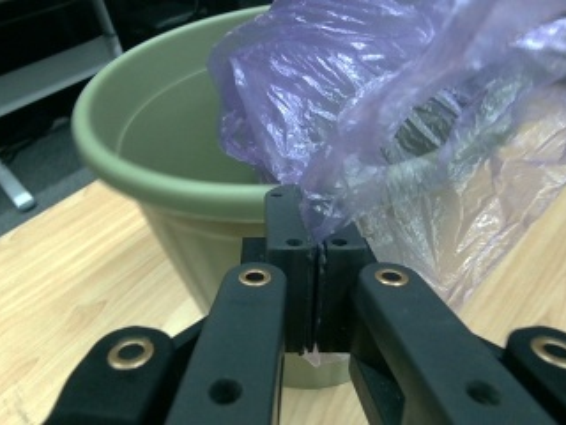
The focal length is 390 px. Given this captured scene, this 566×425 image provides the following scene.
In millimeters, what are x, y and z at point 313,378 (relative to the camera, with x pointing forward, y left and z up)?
(257, -21, -111)

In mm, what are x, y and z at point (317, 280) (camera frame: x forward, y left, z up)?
(85, -8, -15)

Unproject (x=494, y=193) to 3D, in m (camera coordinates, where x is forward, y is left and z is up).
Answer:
(0.103, -0.056, 0.005)

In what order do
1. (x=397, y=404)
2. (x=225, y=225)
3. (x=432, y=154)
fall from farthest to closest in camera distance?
1. (x=225, y=225)
2. (x=432, y=154)
3. (x=397, y=404)

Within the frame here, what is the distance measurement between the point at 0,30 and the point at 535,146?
2.17 metres

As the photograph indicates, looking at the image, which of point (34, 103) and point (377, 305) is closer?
point (377, 305)

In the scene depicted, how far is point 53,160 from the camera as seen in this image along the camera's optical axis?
1766 millimetres

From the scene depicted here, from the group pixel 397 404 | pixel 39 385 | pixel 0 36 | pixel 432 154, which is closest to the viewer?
pixel 397 404

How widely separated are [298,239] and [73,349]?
0.30 metres

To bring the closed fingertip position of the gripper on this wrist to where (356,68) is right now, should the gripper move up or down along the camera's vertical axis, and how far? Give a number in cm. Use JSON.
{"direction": "up", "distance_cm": 5.3}

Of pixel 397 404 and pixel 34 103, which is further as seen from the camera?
pixel 34 103

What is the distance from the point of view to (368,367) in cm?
7.5

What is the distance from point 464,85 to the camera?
0.11m

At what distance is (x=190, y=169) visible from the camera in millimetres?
280

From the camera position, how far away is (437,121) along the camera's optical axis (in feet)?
0.34

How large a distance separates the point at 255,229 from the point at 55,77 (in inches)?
81.00

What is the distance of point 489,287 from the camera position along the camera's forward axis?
1.047ft

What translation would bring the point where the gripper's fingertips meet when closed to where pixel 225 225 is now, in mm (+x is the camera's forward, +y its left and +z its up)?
(22, 26, 3)

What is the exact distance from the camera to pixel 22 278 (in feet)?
1.21

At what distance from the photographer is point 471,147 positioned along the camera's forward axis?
0.10 meters

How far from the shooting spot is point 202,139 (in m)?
0.28

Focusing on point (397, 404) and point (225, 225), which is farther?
point (225, 225)

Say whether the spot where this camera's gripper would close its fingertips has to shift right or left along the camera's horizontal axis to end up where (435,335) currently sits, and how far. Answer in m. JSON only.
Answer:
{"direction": "right", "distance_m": 0.018}

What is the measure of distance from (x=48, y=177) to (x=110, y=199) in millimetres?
1477

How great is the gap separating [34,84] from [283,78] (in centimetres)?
203.3

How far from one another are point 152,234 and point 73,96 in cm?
202.5

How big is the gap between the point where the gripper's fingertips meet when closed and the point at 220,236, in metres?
0.05
